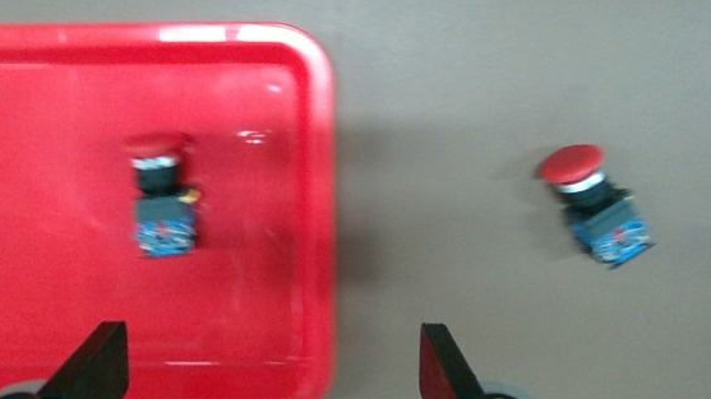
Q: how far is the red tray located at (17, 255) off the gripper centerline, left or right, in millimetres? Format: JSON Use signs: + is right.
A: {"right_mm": -195}
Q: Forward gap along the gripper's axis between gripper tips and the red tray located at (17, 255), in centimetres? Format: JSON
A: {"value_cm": 18.2}
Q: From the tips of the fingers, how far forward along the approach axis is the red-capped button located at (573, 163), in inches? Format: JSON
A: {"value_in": 6.2}
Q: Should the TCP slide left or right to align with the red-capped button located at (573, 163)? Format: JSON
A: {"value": "right"}
